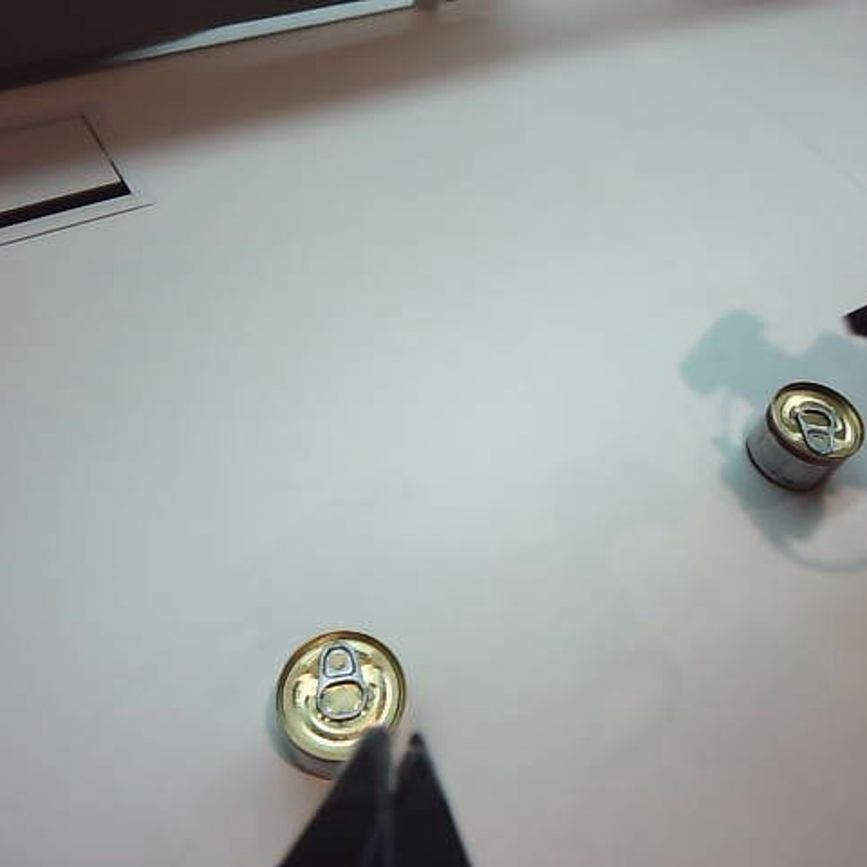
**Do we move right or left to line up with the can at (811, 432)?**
Right, judging by the image.

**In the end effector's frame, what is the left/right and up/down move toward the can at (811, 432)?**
The gripper should go 19.7 centimeters right and 14.6 centimeters down.

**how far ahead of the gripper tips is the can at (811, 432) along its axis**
Approximately 34.8 centimeters.

